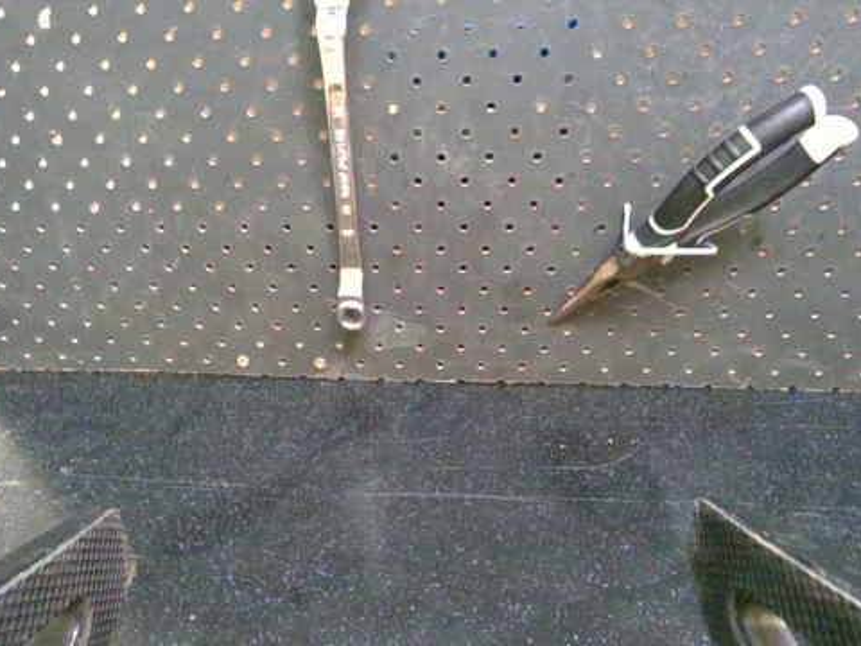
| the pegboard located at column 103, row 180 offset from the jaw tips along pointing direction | 10.4 inches |
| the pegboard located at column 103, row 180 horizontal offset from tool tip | left: 7.5 inches |
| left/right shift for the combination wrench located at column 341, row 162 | left: 1.8 inches |
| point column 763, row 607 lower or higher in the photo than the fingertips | lower |
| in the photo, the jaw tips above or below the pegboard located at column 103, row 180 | below |
